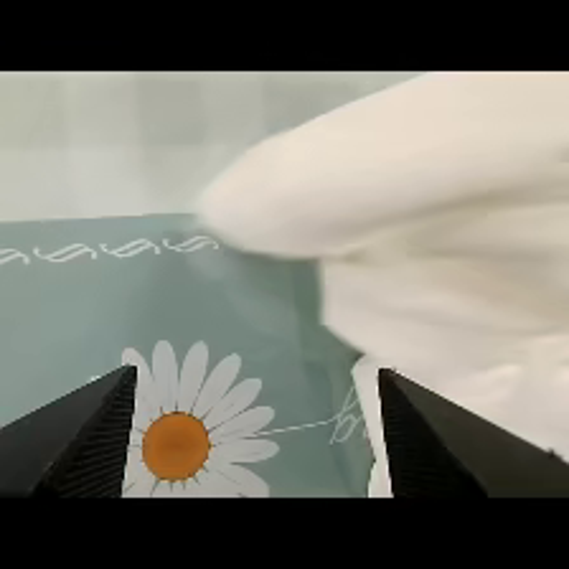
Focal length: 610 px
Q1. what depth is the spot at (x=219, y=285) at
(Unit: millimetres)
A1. 357 millimeters

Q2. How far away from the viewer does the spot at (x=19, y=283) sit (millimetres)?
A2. 322 millimeters

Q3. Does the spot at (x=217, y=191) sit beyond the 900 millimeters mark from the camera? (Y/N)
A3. N

